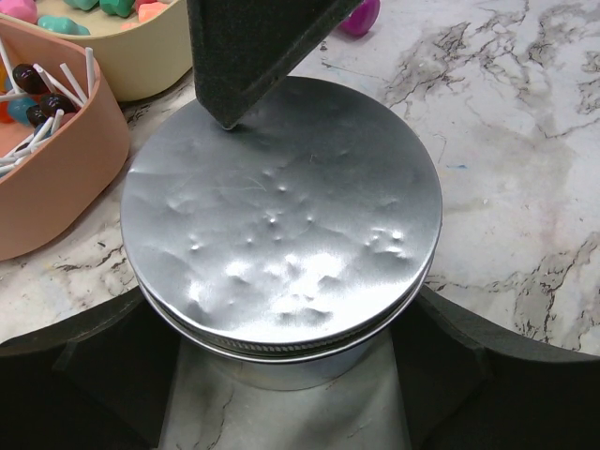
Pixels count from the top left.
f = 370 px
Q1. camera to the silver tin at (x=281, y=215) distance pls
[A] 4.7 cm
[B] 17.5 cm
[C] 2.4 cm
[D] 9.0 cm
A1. D

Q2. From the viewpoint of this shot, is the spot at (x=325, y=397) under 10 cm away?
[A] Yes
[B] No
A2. B

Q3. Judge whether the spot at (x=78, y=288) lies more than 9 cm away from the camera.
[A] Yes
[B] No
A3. A

